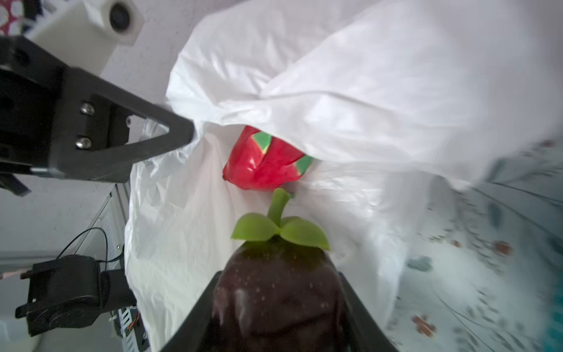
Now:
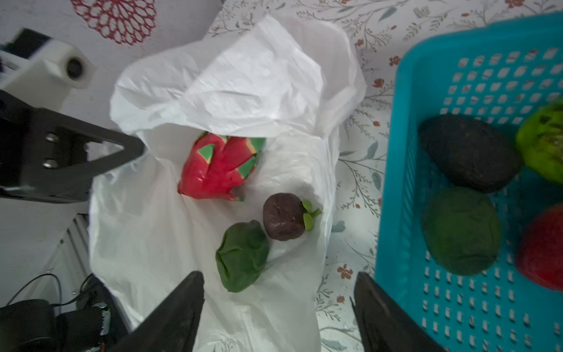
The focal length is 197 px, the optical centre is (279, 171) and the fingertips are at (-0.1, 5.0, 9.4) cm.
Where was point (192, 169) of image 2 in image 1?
[243, 156]
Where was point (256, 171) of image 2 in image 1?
[312, 167]
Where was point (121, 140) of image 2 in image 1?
[167, 120]
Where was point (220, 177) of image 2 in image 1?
[273, 171]
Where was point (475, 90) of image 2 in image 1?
out of view
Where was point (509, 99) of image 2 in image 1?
out of view
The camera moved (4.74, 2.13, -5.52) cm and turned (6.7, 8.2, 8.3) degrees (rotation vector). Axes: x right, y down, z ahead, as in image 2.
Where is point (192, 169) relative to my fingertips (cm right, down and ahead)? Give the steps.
Match in image 1: (243, 156)
Lens distortion: small
With the camera's turn undone = (243, 156) rotated by (-6.7, -8.2, -8.3) degrees = (213, 187)
Disparity in x = 213 - 192 = 21 px
Pixels from centre = 213 - 279 = -66 px
Depth = (focal length * move right - pixels from centre * move ahead) / disparity = (197 * 4.74 - (-66) * (-5.52)) / 21 = (933.78 - 364.32) / 21 = 569.46 / 21 = 27.1 cm
Right of the camera = (x - centre x) * depth / focal length = (192 - 279) * 27.1 / 197 = -12.0 cm
Down from the camera = (y - centre y) * depth / focal length = (169 - 171) * 27.1 / 197 = -0.3 cm
Offset = (right, down, depth) - fingertips = (-12.0, -0.3, 27.1) - (-0.1, 5.0, 9.4) = (-11.9, -5.3, 17.7) cm
Between the fingers? no
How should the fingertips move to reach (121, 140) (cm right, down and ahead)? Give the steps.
Match in image 1: (167, 120)
Lens distortion: small
With the camera's turn undone = (167, 120) rotated by (-6.7, -8.2, -8.3) degrees = (124, 160)
Disparity in y = 160 - 140 = 20 px
Pixels from centre = 160 - 171 = -11 px
Depth = (focal length * move down - pixels from centre * move ahead) / disparity = (197 * 2.13 - (-11) * (-5.52)) / 20 = (419.61 - 60.72) / 20 = 358.89 / 20 = 17.9 cm
Right of the camera ~ -14.4 cm
Down from the camera ~ -2.6 cm
Offset = (right, down, depth) - fingertips = (-14.4, -2.6, 17.9) - (-0.1, 5.0, 9.4) = (-14.3, -7.6, 8.5) cm
Between the fingers? no
